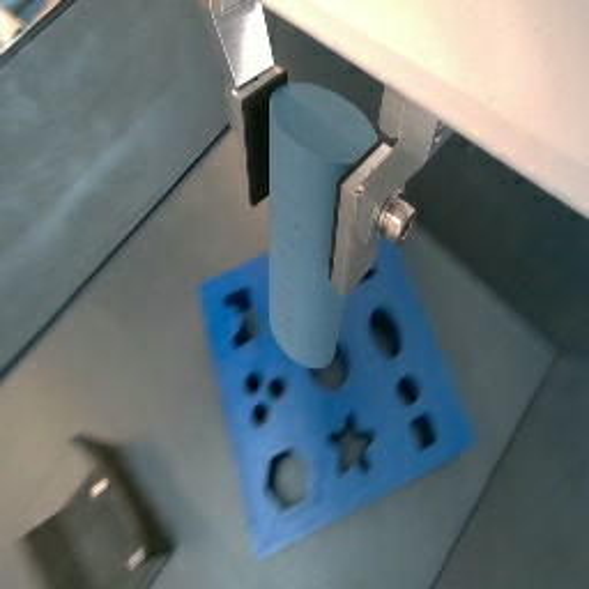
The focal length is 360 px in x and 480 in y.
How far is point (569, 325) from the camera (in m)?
0.384
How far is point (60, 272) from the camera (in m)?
0.478
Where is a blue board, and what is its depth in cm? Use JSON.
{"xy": [387, 412], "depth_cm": 36.3}
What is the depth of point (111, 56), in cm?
47.7
